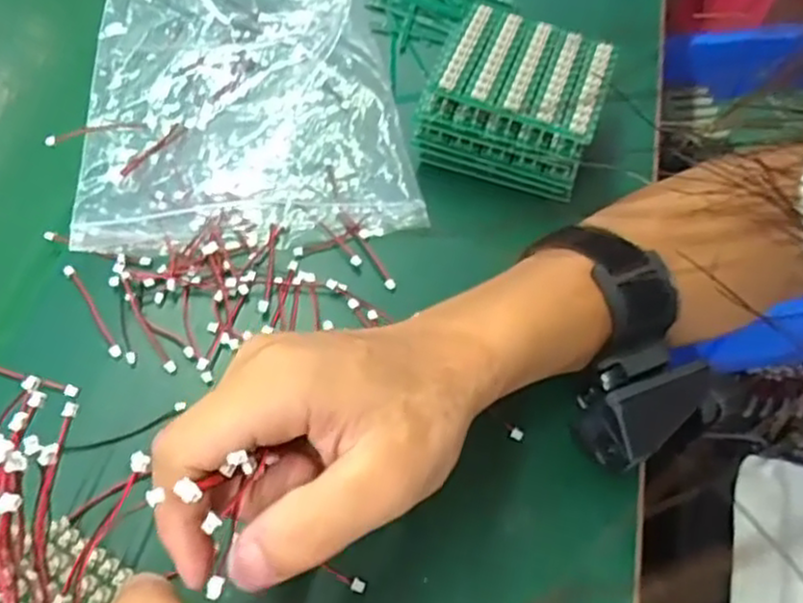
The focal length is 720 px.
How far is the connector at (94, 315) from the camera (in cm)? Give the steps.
Edges: (66, 265), (119, 358)
Real size: about 5.0 cm
Apparent size = sqrt((119 - 66)^2 + (358 - 265)^2) = 107 px
Distance from the camera = focal length * real size / apparent size = 720 * 5.0 / 107 = 33.6 cm
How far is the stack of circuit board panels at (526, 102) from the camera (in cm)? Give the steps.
Edges: (431, 79), (596, 129)
Real size: about 9.6 cm
Apparent size = sqrt((596 - 431)^2 + (129 - 79)^2) = 172 px
Distance from the camera = focal length * real size / apparent size = 720 * 9.6 / 172 = 40.2 cm
